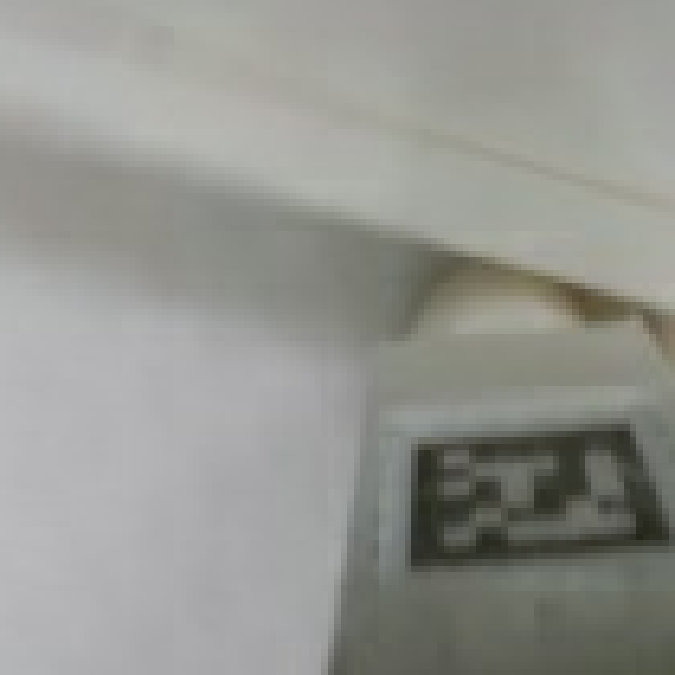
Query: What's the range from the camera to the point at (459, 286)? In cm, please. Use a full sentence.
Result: The depth of the point at (459, 286) is 13.1 centimeters.
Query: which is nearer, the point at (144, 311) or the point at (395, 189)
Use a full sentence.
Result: The point at (144, 311) and the point at (395, 189) differ in depth, and the closer of them is the point at (395, 189).
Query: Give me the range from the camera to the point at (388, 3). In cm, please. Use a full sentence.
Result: From the viewpoint of this photo, the point at (388, 3) is 11.4 centimeters away.
